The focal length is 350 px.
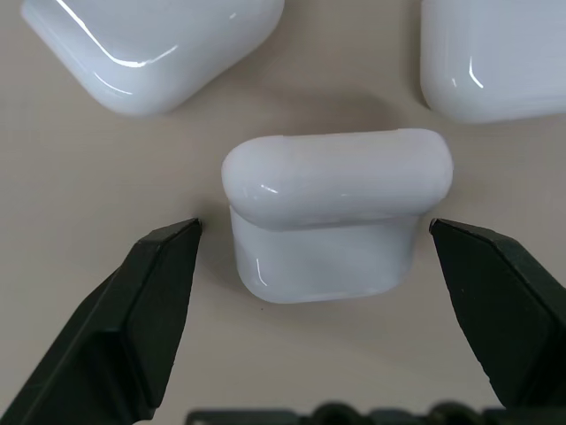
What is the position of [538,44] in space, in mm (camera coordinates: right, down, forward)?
(52, -35, 70)

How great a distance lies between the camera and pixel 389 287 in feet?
0.340

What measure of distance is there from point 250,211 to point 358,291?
0.150 ft

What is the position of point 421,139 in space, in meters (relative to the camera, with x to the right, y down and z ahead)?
(0.031, -0.017, 0.078)

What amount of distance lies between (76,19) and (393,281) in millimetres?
97

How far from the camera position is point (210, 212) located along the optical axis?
101mm

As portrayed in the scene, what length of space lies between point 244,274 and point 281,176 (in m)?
0.037

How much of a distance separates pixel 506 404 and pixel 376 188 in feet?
0.164

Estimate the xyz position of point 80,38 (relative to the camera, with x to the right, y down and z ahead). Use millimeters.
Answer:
(-40, -35, 68)

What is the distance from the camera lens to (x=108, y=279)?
6.8 centimetres

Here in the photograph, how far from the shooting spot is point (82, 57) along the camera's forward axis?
6.9cm

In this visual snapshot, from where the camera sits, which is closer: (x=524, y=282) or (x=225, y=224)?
(x=524, y=282)

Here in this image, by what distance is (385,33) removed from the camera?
0.282ft

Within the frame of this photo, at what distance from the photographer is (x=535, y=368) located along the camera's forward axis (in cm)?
6.3

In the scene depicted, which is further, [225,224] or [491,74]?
[225,224]

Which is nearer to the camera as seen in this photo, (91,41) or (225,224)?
(91,41)

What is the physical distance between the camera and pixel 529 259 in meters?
0.068

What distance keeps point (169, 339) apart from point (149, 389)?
1.1 centimetres

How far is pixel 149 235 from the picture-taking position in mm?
82

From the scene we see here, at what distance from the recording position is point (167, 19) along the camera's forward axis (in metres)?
0.066

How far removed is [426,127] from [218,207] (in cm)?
6.2
